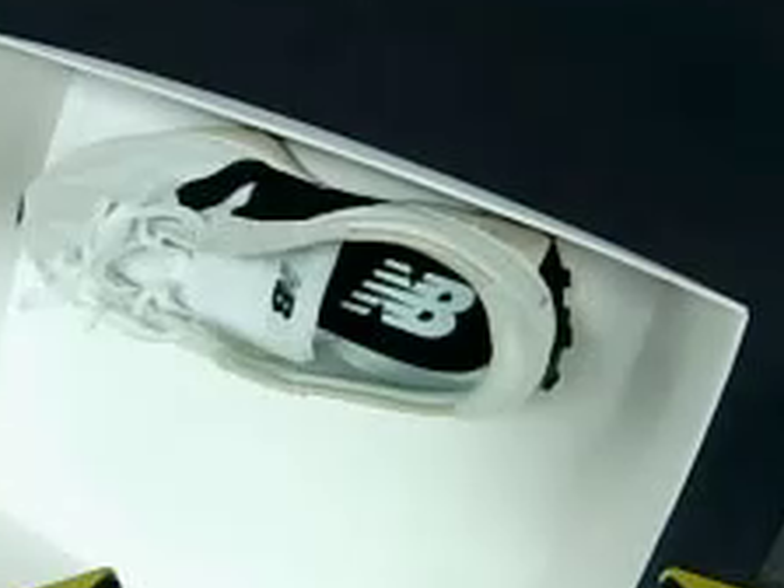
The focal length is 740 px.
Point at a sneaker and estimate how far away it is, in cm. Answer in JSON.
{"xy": [194, 236], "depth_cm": 31.6}
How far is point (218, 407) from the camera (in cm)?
40.9
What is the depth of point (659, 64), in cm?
34.7
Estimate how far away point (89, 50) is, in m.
0.41
